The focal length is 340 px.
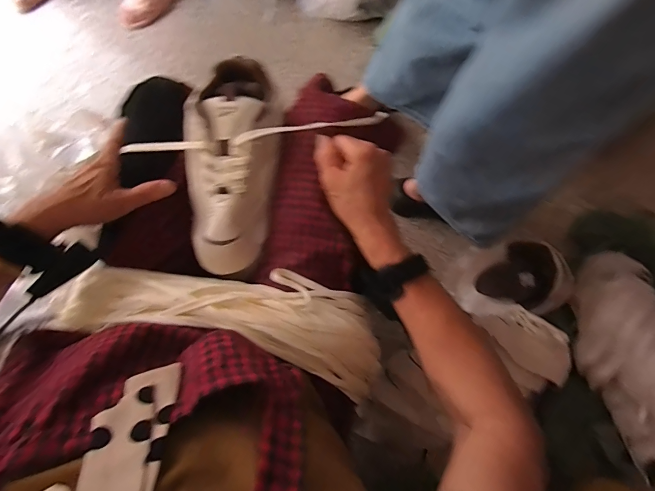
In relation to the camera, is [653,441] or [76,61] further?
[76,61]

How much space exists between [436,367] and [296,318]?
14.5 cm

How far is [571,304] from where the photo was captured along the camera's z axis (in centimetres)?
71.2

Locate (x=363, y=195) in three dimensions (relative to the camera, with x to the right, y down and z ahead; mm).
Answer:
(38, -53, 367)

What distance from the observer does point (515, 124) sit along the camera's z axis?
41.7cm

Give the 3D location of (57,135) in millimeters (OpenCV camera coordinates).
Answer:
(-729, -297, 931)

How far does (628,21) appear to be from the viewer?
261 millimetres

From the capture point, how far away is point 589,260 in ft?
2.35

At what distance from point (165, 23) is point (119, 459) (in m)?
1.28

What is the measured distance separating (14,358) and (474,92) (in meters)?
0.58

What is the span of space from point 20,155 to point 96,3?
0.70m

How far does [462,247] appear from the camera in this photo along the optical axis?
2.601 ft

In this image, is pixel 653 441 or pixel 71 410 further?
pixel 653 441

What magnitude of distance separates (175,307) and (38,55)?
55.39 inches

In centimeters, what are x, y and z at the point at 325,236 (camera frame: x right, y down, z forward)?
(-0.2, -1.0, 39.3)

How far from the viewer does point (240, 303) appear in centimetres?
35.5

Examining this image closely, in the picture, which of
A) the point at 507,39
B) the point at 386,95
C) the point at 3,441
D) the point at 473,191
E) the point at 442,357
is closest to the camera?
the point at 3,441

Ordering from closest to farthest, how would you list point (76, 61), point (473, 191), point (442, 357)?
1. point (442, 357)
2. point (473, 191)
3. point (76, 61)

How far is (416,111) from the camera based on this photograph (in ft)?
2.34

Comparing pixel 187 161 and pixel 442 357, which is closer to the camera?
pixel 442 357

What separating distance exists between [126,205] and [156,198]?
0.107ft

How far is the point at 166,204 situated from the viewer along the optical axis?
1.379 ft

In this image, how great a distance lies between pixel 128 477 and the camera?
193 millimetres
